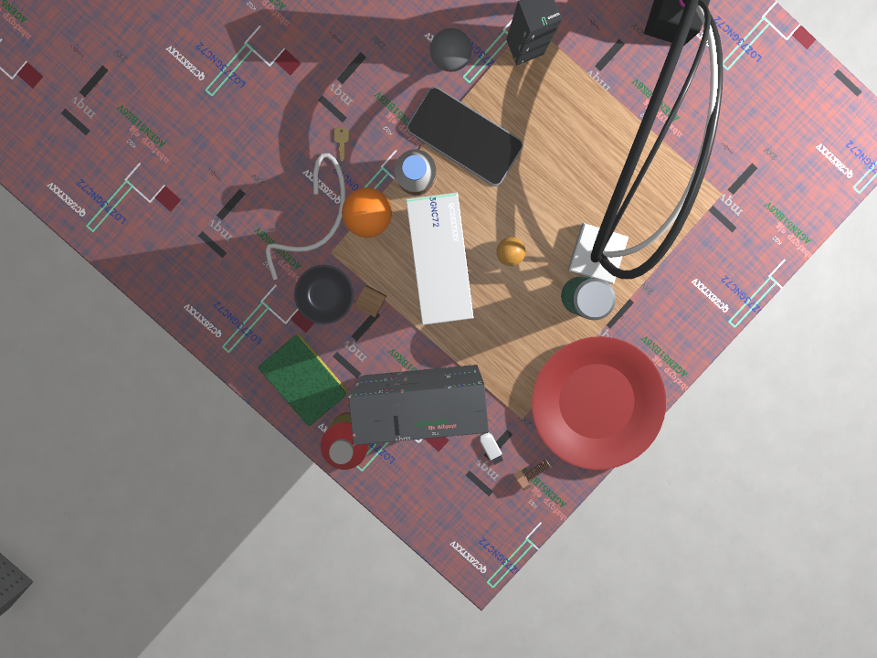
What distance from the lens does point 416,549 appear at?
1381mm

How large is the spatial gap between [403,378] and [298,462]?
1070 millimetres

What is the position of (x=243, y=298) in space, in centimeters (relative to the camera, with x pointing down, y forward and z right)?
(-4.3, 135.6, -27.2)

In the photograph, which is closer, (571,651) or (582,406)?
(582,406)

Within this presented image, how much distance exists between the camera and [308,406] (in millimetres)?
1340

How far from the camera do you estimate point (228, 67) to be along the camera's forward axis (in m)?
1.33

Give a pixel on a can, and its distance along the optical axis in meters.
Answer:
(588, 297), 1.219 meters

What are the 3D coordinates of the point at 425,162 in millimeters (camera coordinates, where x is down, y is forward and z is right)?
(-207, 1212, -16)

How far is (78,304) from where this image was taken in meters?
2.25

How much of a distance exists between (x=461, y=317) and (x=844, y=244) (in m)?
1.44

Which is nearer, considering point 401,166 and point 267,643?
point 401,166

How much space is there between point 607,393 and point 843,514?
4.000 feet

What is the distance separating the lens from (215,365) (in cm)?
136.3

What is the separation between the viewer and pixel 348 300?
1344mm

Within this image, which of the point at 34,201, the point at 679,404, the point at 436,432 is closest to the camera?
the point at 436,432

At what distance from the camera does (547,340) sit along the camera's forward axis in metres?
1.36

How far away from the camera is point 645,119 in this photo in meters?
1.10

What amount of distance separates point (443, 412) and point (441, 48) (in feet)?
1.59
